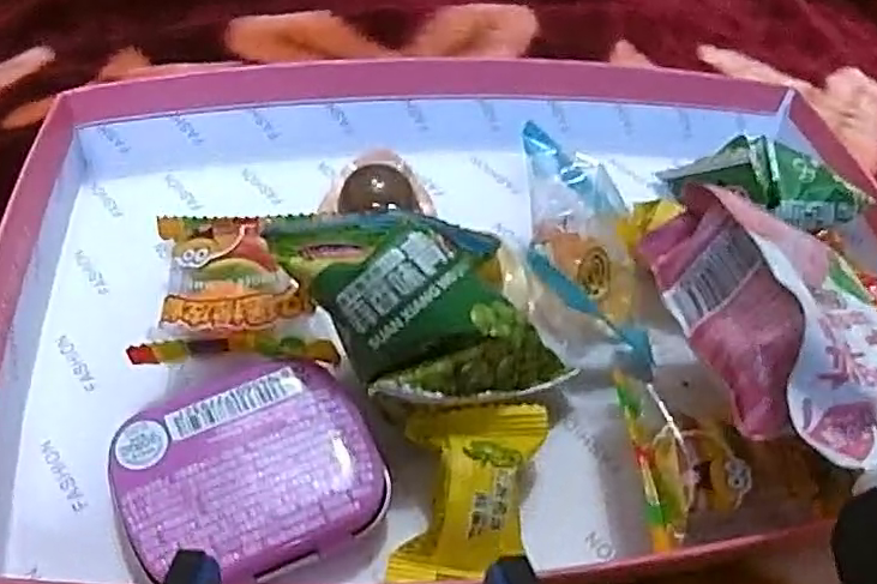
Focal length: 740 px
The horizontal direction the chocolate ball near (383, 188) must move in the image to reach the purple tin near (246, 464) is left.
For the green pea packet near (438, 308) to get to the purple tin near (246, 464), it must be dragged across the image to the left.
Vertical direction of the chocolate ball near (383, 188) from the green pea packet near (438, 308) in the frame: up
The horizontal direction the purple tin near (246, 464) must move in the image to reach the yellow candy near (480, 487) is right.
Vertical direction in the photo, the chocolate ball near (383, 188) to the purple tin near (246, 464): down.
